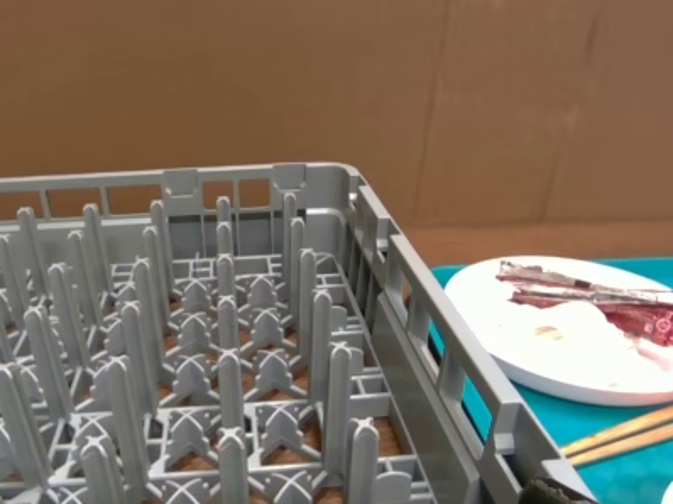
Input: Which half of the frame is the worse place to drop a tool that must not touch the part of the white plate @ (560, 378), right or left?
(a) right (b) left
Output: a
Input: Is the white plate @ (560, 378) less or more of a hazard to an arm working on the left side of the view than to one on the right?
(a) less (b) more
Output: a
